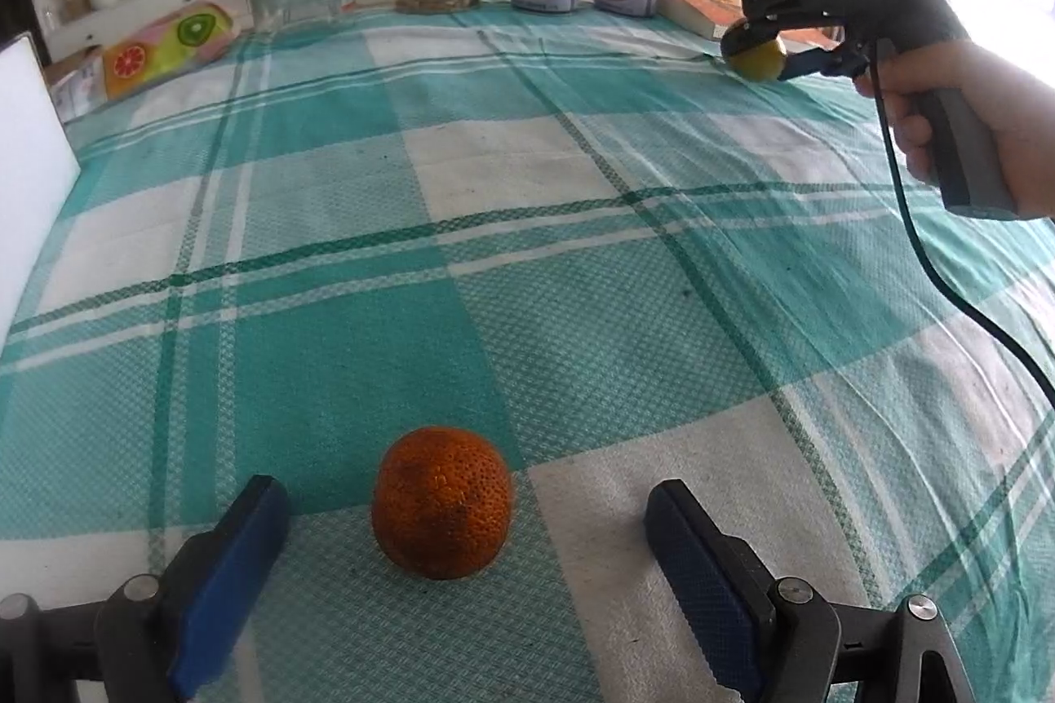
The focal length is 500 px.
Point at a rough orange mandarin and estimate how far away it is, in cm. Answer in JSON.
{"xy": [443, 503], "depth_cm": 9.0}
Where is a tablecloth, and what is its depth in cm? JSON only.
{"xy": [549, 267], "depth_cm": 16.5}
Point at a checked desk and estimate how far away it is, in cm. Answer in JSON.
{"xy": [549, 201], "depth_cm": 19.0}
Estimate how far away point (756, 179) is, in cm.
20.7
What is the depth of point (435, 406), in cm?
13.4
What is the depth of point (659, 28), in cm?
36.9
